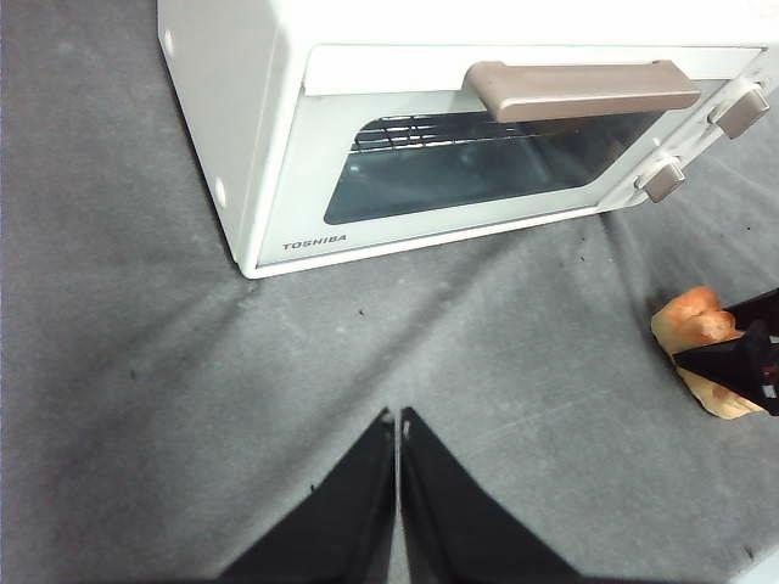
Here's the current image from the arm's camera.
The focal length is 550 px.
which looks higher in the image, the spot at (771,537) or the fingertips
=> the fingertips
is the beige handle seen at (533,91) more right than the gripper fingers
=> yes
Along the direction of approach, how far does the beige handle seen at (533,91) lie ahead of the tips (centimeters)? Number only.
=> 15.0
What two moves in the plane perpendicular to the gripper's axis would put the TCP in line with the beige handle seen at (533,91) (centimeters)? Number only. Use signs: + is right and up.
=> 5.7, 6.8
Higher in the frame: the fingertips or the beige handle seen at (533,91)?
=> the beige handle seen at (533,91)
